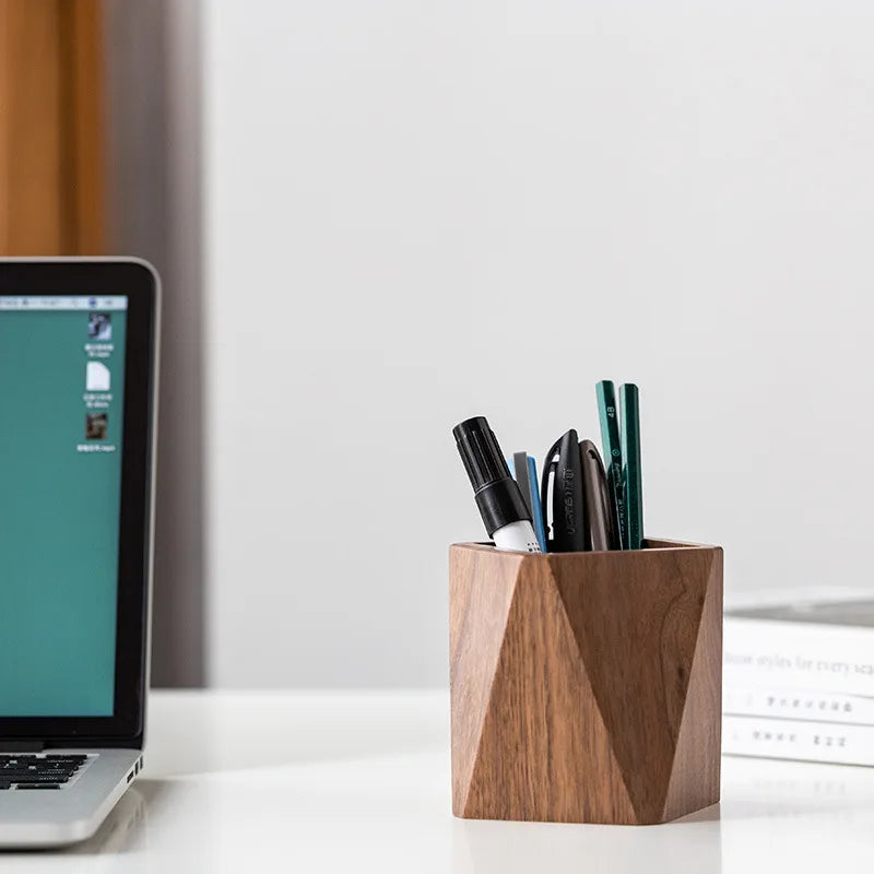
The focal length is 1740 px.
(1) Width across the wooden pen holder at column 585, row 684, please. (in m) A rough figure will do.
Solution: 0.10
(2) Roughly how far is the black marker at column 495, row 487 from the wooden pen holder at column 585, row 684 in the actual scene? (in m) A rough figure will do.
Solution: 0.08
(3) Wider than 0.03m? I mean the black marker at column 495, row 487.
Solution: no
